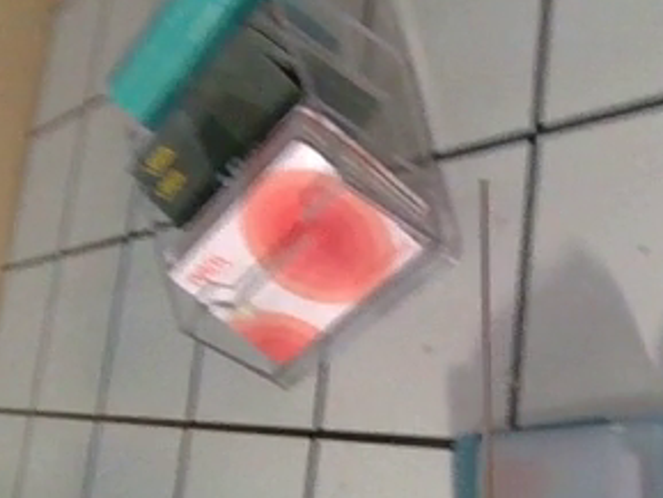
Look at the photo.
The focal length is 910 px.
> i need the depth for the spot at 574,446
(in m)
It's about 0.242 m away.
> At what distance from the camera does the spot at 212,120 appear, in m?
Close to 0.341 m.
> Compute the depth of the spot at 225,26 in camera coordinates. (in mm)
I'd say 340 mm.
